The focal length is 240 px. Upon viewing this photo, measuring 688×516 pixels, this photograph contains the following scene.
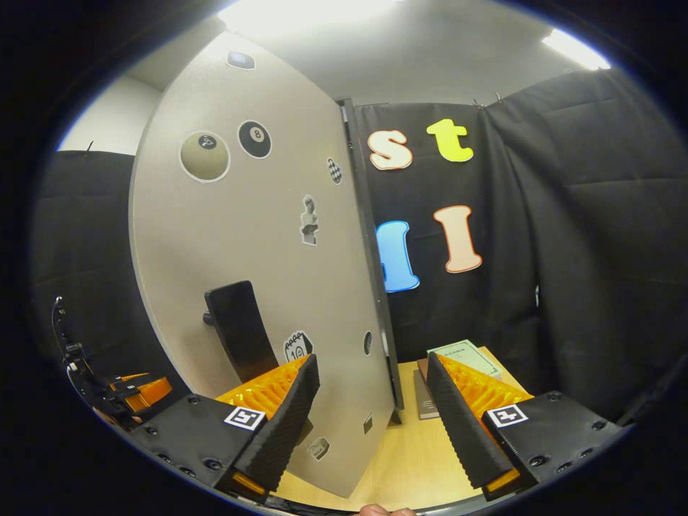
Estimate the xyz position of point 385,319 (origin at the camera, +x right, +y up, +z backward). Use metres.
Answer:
(0.075, -0.130, -0.403)

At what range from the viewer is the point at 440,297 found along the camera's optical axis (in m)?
0.849

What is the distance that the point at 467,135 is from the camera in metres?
0.821

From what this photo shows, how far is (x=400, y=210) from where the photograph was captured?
2.792 ft

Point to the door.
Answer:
[254,236]

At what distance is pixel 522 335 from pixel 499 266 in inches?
14.83

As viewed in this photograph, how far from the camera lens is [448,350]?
679 mm

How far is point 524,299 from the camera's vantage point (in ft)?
2.362

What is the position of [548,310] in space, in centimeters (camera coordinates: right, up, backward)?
(79.2, -23.3, -60.4)

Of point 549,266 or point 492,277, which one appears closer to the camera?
point 549,266

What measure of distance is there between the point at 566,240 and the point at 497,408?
88.4 cm

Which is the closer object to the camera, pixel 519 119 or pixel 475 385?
pixel 475 385

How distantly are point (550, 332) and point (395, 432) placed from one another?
2.398ft

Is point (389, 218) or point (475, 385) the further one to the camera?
point (389, 218)

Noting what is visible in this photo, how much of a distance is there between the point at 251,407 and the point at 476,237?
972 millimetres

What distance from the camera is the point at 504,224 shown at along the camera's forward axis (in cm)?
77.0

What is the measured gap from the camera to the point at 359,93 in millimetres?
861

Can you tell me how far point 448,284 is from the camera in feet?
2.774
